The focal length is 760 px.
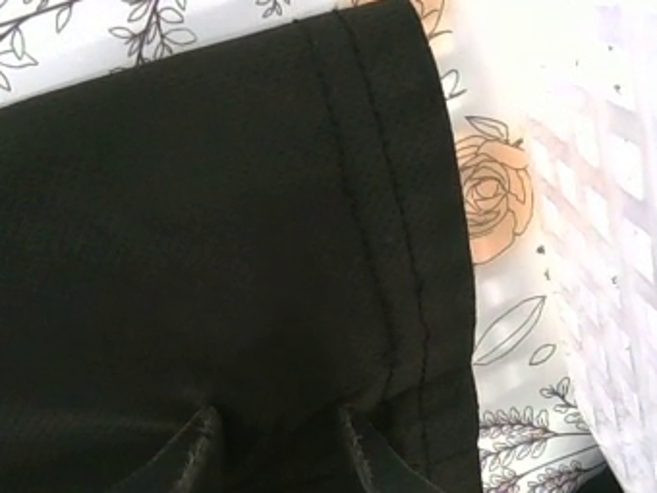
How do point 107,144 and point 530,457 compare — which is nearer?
point 107,144

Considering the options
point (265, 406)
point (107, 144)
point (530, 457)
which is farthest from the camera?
point (530, 457)

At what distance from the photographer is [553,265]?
0.161 metres

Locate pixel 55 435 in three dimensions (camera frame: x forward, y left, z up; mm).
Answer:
(136, 51, -35)

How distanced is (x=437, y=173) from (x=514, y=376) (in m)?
0.052

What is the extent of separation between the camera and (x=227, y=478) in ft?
0.490

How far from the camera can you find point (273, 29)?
0.132 m

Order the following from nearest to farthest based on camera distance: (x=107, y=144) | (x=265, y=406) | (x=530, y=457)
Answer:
1. (x=107, y=144)
2. (x=265, y=406)
3. (x=530, y=457)

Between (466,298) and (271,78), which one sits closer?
(271,78)

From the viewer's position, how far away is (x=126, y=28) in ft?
0.415

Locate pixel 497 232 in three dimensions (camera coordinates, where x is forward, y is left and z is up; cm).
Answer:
(15.7, -3.4, 0.2)

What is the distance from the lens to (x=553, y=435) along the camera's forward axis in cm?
17.6

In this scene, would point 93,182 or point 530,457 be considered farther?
point 530,457

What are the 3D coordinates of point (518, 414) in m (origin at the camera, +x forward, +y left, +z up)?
(0.171, -0.043, -0.038)

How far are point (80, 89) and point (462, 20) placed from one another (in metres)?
0.069

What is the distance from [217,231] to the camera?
0.447 ft

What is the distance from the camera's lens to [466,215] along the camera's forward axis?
6.07 inches

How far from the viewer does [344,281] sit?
0.478ft

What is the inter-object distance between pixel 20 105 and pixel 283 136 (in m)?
0.044

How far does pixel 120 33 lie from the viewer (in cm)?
12.7

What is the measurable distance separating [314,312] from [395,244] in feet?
0.066

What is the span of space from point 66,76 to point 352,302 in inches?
2.56

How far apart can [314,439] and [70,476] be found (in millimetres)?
49
